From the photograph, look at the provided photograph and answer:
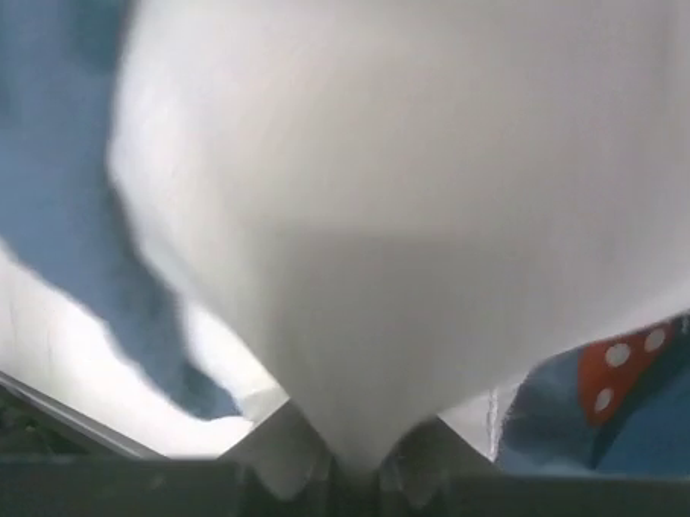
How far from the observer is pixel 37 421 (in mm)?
478

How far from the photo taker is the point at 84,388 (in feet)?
1.473

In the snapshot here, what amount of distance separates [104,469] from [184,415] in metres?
0.392

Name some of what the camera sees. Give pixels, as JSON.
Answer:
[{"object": "white pillow", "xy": [481, 149]}, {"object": "red polka-dot bow", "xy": [617, 371]}]

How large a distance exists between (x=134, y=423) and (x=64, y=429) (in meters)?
0.078

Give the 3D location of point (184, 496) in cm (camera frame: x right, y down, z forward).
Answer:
(-0.9, 1.3, 3.2)

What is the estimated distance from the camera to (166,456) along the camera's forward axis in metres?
0.423

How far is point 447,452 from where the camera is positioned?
81mm

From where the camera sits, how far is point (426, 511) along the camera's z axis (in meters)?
0.042

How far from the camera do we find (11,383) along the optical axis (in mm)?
497

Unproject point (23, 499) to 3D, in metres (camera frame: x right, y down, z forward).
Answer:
(-0.018, 0.013, 0.032)

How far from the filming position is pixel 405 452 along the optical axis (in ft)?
0.268

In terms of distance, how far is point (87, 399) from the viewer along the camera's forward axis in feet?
1.485
